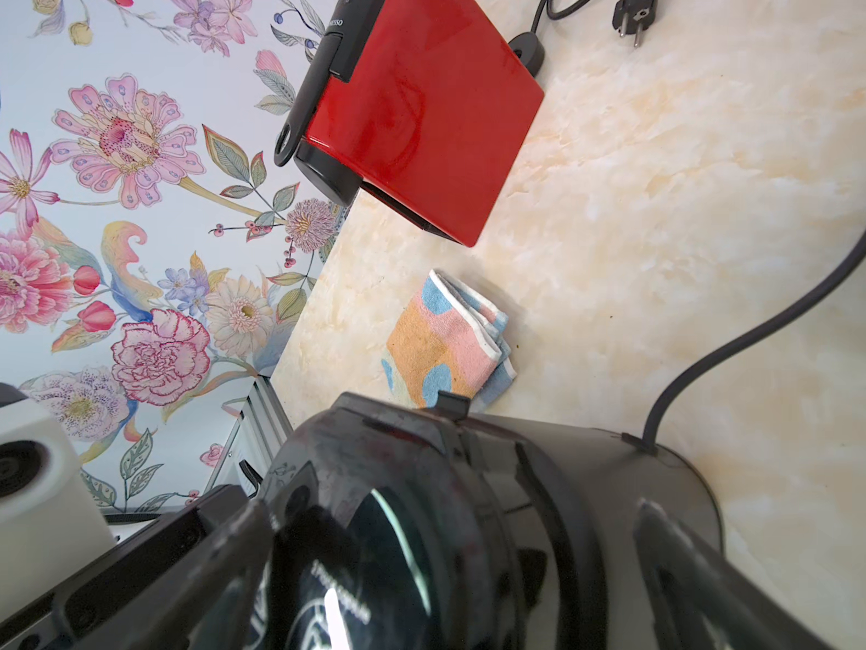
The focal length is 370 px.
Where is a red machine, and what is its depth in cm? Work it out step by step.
Location: (428, 125)
Opposite edges: (313, 58), (518, 153)
Apparent size = sqrt((518 - 313)**2 + (153 - 58)**2) = 226 px
Physical size ~ 21.4 cm
Depth = focal length * physical size / apparent size = 370 * 21.4 / 226 = 35.0 cm
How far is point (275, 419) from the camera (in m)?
0.62
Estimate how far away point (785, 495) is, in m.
0.20
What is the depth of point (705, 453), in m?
0.23
